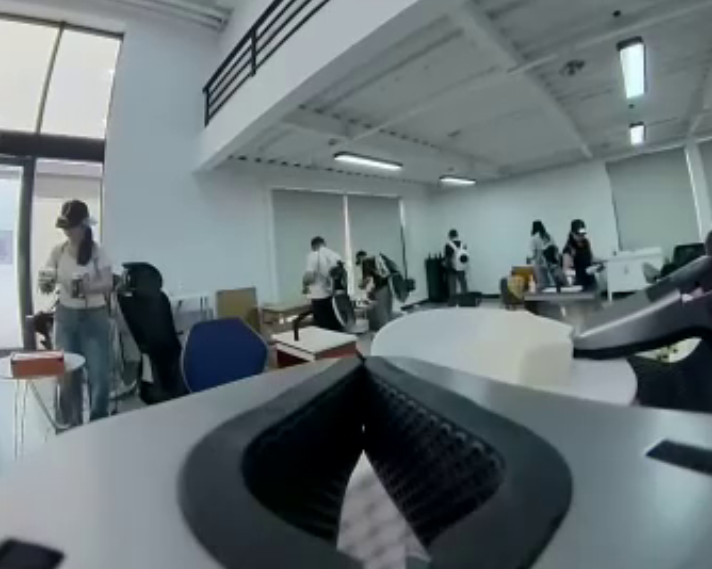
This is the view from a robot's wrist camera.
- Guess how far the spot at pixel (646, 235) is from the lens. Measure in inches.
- 168.4 inches
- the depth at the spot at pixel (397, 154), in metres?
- 4.124 metres
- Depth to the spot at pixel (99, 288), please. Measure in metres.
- 1.726 metres
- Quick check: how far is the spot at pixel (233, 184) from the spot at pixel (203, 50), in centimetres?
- 208.0 centimetres
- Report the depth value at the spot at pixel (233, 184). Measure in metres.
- 4.176 metres
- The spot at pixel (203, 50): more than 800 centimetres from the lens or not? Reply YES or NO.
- NO
